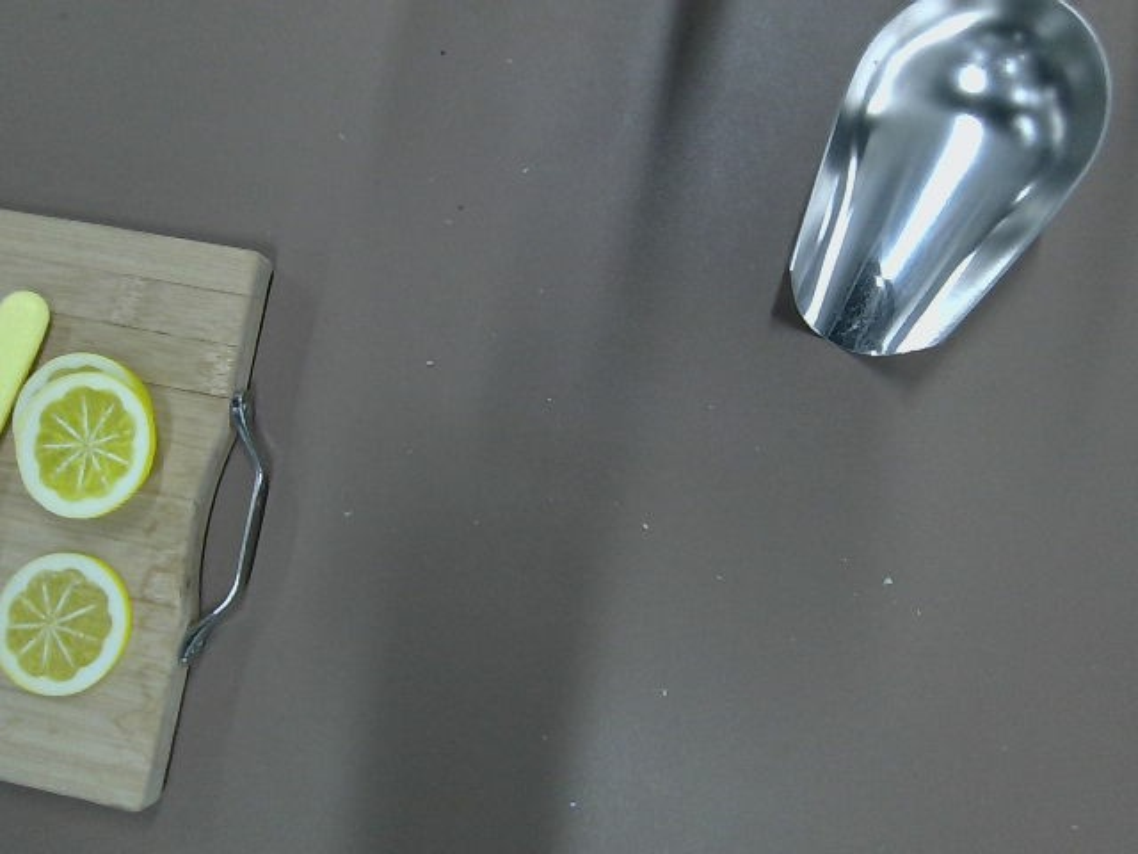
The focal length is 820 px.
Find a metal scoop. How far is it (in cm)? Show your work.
Pixel: (943, 168)
Opposite edges: (835, 119), (1049, 220)
Apparent size = sqrt((1049 - 835)**2 + (220 - 119)**2) = 237 px
True size ~ 9.2 cm
Distance = focal length * true size / apparent size = 820 * 9.2 / 237 = 31.8 cm
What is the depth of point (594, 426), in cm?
35.3
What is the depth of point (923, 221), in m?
0.331
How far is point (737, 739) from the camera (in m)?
0.337
